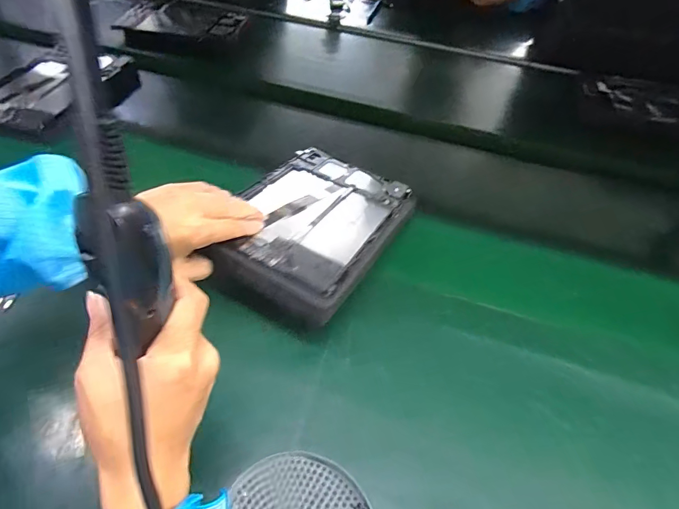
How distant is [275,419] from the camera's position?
351mm

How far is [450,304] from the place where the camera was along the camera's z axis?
44.2 centimetres

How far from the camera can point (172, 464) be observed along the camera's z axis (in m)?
0.242

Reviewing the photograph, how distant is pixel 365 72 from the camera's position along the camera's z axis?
0.838 metres

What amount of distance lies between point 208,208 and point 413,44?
71.4 cm

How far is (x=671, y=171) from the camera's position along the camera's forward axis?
0.643m

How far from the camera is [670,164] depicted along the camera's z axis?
64.3cm

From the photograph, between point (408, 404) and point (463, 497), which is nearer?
point (463, 497)

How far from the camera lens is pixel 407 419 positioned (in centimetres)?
36.9

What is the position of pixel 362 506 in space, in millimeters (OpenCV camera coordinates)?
(15, 182, 316)

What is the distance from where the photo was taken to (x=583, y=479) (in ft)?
1.160

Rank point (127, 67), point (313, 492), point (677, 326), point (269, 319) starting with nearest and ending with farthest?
point (313, 492)
point (269, 319)
point (677, 326)
point (127, 67)

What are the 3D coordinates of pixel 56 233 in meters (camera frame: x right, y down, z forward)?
(-0.212, -0.016, 0.296)

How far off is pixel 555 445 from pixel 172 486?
0.991 feet

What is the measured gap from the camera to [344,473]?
1.078 ft

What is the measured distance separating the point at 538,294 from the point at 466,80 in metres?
0.580

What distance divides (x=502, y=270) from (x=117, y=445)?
1.372 feet

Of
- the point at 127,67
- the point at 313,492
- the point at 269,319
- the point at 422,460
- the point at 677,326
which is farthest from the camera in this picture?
the point at 127,67

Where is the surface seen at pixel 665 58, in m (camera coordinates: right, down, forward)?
(0.614, -0.375, 0.830)

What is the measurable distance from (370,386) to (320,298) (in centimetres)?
9.4

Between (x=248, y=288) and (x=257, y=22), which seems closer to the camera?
(x=248, y=288)

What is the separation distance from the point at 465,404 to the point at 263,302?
0.197m

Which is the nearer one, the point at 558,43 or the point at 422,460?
the point at 422,460
